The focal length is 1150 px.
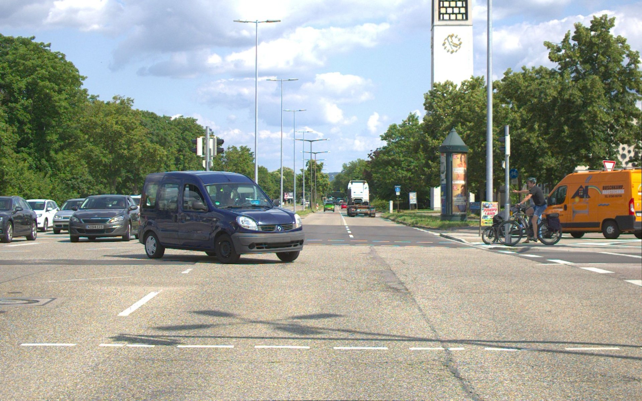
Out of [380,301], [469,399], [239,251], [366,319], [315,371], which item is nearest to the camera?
[469,399]

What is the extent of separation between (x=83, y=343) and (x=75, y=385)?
2.17 m

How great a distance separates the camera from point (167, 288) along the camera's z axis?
52.0ft

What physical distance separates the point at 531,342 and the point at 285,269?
9.05 metres

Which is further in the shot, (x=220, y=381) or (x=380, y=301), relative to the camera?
(x=380, y=301)

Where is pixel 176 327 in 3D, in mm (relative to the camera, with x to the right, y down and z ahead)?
(-1471, 1348, 11798)

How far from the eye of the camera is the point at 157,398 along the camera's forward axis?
805 centimetres

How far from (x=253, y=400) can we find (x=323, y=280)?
9508 mm

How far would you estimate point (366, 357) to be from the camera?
9985 millimetres

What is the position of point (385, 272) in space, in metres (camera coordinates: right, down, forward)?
(1.13, 1.27, 19.34)

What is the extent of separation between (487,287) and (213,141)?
2040 centimetres

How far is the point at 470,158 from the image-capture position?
211 feet

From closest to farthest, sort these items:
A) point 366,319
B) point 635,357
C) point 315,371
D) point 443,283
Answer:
1. point 315,371
2. point 635,357
3. point 366,319
4. point 443,283

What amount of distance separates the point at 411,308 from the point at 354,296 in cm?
143

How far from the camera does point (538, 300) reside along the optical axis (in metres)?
14.7

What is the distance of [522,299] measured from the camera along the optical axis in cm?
1471

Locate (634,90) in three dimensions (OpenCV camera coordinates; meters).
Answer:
(15.20, -5.06, 55.09)

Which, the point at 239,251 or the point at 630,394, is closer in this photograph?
the point at 630,394

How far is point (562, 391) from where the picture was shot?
851 cm

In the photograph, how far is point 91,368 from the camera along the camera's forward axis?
919cm

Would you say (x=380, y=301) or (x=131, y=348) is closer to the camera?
(x=131, y=348)

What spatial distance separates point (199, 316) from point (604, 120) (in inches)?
1647

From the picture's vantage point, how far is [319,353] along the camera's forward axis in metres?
10.2
